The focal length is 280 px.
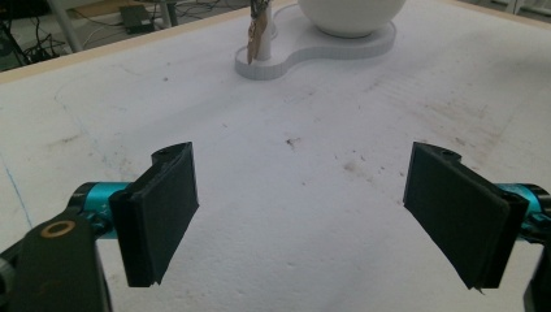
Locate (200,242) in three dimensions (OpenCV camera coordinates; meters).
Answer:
(-0.043, 0.050, 0.163)

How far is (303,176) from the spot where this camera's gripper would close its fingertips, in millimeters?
90

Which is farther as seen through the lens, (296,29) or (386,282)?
(296,29)

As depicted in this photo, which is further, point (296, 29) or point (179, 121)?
point (296, 29)

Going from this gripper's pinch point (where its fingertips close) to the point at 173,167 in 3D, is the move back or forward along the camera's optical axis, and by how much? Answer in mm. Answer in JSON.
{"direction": "back", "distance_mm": 28}

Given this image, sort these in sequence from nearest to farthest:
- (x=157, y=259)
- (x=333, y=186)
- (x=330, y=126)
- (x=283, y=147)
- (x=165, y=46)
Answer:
1. (x=157, y=259)
2. (x=333, y=186)
3. (x=283, y=147)
4. (x=330, y=126)
5. (x=165, y=46)

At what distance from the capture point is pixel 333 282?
150 millimetres

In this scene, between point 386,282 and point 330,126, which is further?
point 330,126

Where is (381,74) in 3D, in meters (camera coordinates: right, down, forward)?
(0.119, -0.091, 0.316)

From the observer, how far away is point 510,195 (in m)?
0.069

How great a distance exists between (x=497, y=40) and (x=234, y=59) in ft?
1.275

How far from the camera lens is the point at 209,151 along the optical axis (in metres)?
0.217

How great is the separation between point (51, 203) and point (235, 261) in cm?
12.6

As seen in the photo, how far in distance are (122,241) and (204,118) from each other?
0.186 meters

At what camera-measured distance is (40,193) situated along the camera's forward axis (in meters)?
0.184

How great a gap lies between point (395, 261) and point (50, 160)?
244mm

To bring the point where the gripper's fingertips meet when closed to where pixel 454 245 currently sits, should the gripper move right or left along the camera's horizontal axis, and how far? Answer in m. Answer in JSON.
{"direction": "right", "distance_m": 0.043}

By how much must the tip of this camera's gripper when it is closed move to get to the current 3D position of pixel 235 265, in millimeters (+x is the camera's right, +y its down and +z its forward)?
(-31, 53, 41)

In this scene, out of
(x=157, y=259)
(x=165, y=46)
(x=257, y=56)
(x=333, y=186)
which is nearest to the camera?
(x=157, y=259)

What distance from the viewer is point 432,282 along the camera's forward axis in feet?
0.498

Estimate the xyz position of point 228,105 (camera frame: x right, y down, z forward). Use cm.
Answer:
(-4.4, -4.6, 26.0)

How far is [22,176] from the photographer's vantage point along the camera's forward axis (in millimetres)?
193

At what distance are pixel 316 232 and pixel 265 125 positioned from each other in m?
0.106

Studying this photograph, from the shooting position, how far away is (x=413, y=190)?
0.343 ft

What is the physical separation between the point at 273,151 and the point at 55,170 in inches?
6.14

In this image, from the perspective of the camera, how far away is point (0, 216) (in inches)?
6.71

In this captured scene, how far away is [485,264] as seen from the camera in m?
0.071
